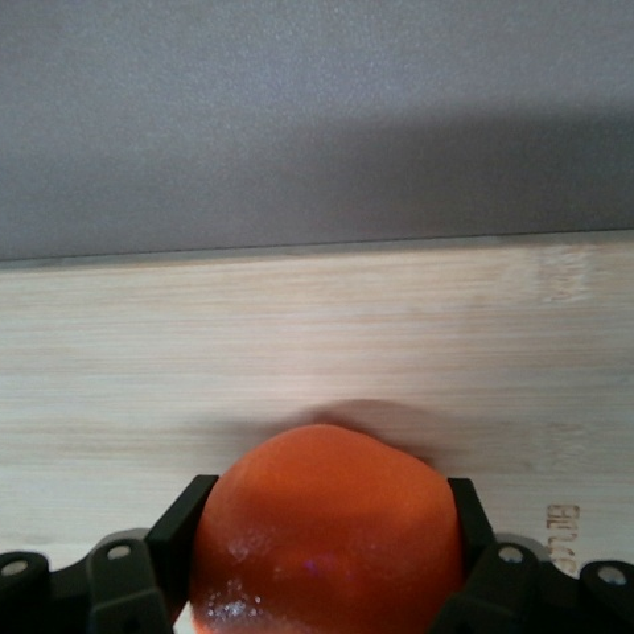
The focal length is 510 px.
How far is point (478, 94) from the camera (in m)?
0.137
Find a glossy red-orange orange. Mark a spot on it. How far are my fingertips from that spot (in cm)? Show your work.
Where the fingertips would meet: at (332, 516), depth ≈ 16.4 cm
Glossy red-orange orange: at (325, 530), depth ≈ 11.0 cm
Forward = object depth − fingertip depth = 11.0 − 16.4 = -5.4 cm
Right of the fingertips ≈ 0.2 cm
Down from the fingertips ≈ -1.7 cm
Straight-line distance = √(forward² + right² + down²) = √((-5.4)² + 0.2² + (-1.7)²) = 5.7 cm
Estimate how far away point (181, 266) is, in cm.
14.9
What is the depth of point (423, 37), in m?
0.134
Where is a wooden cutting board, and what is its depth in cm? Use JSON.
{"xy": [268, 344], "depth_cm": 15.5}
